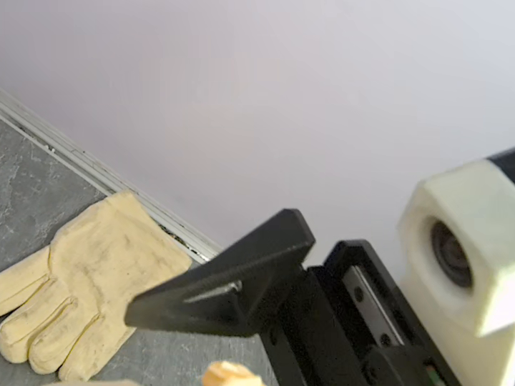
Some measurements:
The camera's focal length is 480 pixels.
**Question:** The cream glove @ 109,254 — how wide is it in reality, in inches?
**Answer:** Just about 5.0 inches.

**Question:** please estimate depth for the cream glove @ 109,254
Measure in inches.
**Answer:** I'd say 22.4 inches.

